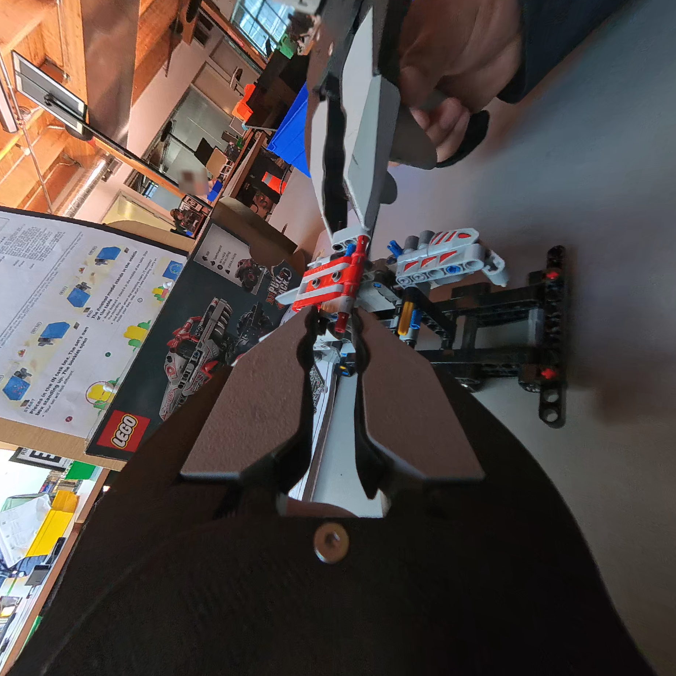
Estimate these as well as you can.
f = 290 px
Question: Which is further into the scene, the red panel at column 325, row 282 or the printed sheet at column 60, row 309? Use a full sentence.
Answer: Seen from the camera, of the red panel at column 325, row 282 and the printed sheet at column 60, row 309 the further one is the printed sheet.

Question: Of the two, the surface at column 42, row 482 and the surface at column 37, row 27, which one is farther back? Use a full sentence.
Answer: Checking the surface at column 42, row 482 against the surface at column 37, row 27, the farther from the camera turns out to be the surface at column 37, row 27.

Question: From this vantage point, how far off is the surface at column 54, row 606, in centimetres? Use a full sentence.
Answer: Seen from the camera, the surface at column 54, row 606 lies at a depth of 4.5 centimeters.

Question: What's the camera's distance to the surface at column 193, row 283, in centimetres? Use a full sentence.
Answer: Looking through the camera, the surface at column 193, row 283 is about 31.4 centimeters away.

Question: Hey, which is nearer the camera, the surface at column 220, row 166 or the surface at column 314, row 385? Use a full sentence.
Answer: Between the surface at column 314, row 385 and the surface at column 220, row 166, the nearer to the camera turns out to be the surface at column 314, row 385.

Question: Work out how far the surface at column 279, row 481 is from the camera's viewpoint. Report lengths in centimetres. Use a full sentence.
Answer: The distance from the camera to the surface at column 279, row 481 is 7.1 centimeters.

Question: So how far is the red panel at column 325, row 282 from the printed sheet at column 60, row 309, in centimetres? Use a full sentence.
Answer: The distance separating the red panel at column 325, row 282 and the printed sheet at column 60, row 309 is roughly 45.0 centimeters.

